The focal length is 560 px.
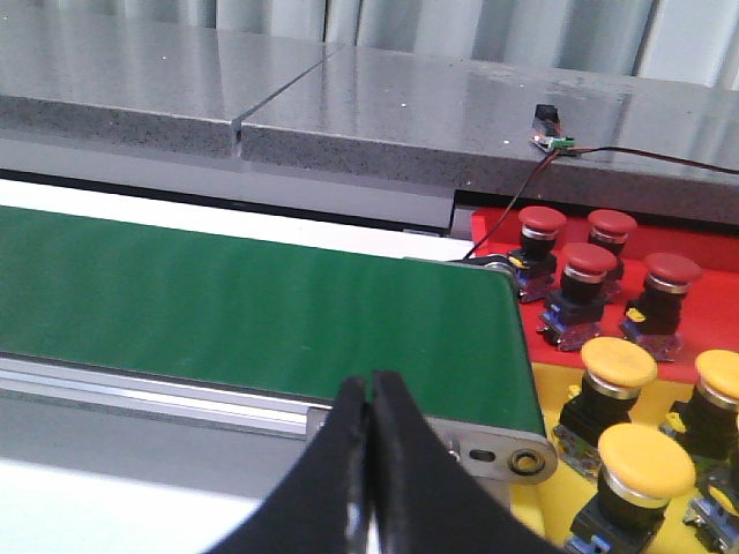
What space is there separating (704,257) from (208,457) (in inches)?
19.57

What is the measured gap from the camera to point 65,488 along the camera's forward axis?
0.954 ft

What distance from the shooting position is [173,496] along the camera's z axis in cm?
29.1

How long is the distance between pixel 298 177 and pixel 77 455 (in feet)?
1.160

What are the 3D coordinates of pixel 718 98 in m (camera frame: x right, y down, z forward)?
(0.563, -0.271, 0.928)

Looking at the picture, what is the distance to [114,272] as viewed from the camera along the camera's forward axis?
34.4 cm

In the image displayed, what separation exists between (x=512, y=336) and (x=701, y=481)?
0.123 m

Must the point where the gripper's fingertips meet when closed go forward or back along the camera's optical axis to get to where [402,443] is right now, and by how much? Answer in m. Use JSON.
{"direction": "back", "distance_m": 0.032}

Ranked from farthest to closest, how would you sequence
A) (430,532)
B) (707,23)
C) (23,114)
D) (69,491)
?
(707,23) > (23,114) > (69,491) > (430,532)

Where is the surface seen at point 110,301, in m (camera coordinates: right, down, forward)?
(-0.147, 0.021, 0.318)

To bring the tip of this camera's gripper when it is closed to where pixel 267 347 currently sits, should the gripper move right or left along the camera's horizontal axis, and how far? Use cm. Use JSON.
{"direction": "left", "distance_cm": 5.5}

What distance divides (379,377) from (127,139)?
21.93 inches

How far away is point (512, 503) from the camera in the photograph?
27.4cm

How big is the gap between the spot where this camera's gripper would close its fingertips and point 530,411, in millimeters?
170

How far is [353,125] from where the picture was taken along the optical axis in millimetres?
589

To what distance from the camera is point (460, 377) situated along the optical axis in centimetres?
28.4

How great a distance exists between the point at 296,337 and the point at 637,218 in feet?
1.312

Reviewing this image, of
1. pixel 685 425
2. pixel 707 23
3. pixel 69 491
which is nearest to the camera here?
pixel 69 491

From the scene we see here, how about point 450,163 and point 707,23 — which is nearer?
point 450,163

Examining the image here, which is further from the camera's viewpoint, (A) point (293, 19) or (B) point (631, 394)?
(A) point (293, 19)

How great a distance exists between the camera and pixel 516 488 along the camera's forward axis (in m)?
0.275

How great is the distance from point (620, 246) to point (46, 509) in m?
0.426

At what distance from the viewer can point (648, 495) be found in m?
0.227

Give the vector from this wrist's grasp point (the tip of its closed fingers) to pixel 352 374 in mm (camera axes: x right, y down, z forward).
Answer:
(-11, 22, 162)

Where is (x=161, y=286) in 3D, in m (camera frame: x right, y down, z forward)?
(-0.125, 0.013, 0.335)

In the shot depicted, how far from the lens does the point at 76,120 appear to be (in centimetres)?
58.4

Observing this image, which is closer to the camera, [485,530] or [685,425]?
[485,530]
